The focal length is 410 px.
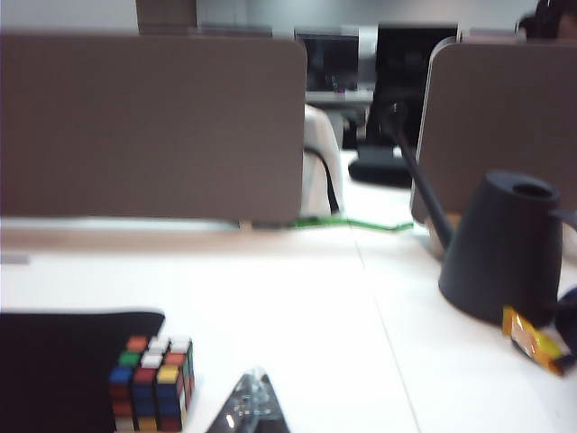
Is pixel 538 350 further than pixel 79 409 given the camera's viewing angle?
Yes

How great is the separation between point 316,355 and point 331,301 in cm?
11.2

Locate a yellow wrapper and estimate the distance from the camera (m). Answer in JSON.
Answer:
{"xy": [533, 343], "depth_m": 0.466}

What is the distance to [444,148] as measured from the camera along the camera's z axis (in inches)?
27.54

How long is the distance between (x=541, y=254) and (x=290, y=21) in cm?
480.0

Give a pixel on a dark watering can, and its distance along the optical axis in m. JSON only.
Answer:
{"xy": [504, 248], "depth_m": 0.495}

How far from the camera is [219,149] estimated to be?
700 mm

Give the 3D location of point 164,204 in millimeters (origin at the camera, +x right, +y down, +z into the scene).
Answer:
(-233, -20, 741)

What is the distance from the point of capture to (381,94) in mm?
3531

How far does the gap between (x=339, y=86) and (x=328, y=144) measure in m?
4.030

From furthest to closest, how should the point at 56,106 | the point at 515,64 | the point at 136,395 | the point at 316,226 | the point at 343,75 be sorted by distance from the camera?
the point at 343,75
the point at 316,226
the point at 56,106
the point at 515,64
the point at 136,395

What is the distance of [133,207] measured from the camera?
2.441 ft

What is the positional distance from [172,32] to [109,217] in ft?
1.127

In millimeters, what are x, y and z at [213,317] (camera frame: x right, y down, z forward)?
(-100, 128, 512)

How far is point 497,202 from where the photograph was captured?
496 millimetres

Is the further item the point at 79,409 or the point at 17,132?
the point at 17,132

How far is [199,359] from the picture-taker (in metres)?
0.442

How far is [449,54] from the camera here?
2.115ft

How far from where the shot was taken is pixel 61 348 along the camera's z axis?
0.447 meters
